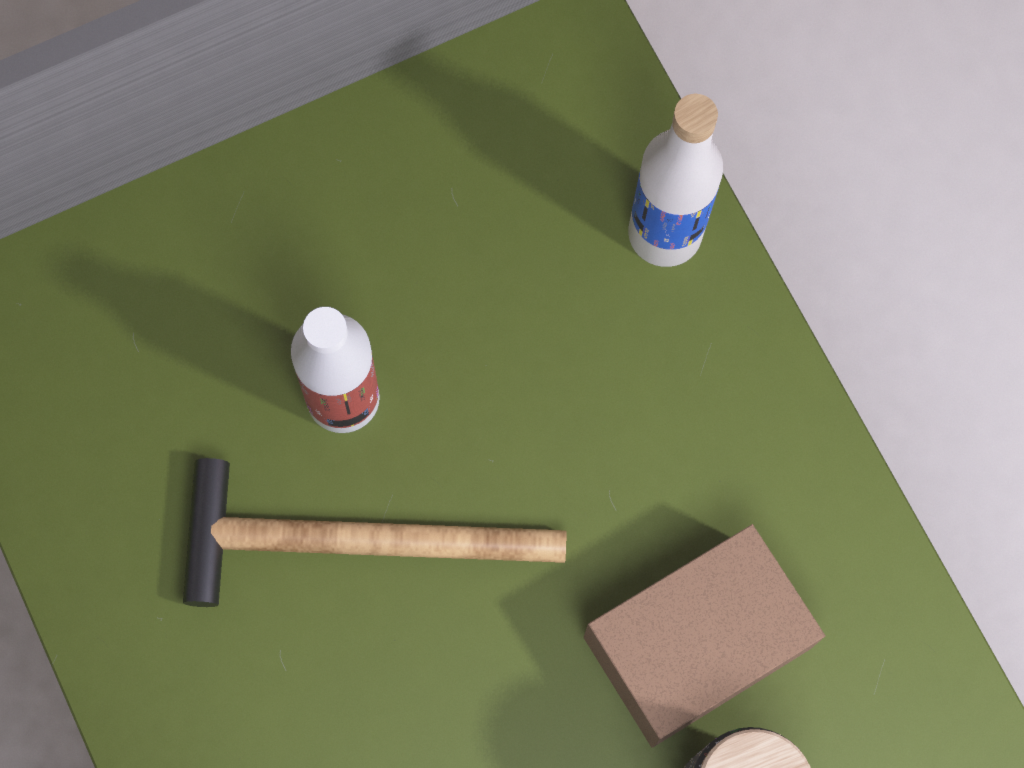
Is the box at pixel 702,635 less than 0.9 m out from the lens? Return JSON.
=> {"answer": false}
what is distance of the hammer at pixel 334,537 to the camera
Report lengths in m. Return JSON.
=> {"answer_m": 1.44}
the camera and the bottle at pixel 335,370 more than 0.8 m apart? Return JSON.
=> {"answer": true}
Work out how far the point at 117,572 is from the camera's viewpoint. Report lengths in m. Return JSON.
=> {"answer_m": 1.46}
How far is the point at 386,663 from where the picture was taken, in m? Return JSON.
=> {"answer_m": 1.44}
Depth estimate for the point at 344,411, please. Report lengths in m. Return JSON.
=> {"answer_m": 1.43}
